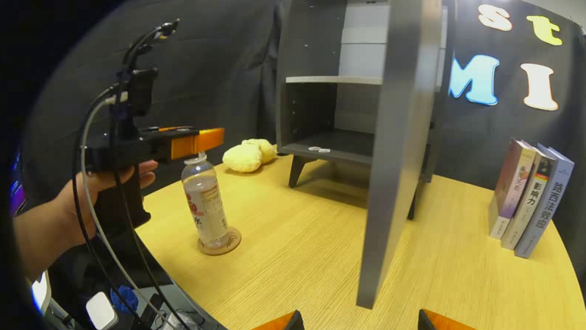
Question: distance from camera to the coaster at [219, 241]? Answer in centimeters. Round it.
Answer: Maybe 41 cm.

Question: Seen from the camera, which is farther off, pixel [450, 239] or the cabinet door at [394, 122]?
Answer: That would be pixel [450, 239].

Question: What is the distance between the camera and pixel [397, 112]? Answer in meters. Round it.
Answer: 0.10 m or so.

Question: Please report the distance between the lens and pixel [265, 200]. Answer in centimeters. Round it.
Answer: Somewhere near 57 cm.

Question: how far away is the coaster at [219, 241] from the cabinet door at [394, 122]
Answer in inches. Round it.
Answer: Around 16 in.

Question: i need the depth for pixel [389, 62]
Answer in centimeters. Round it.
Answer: 9 cm, roughly.

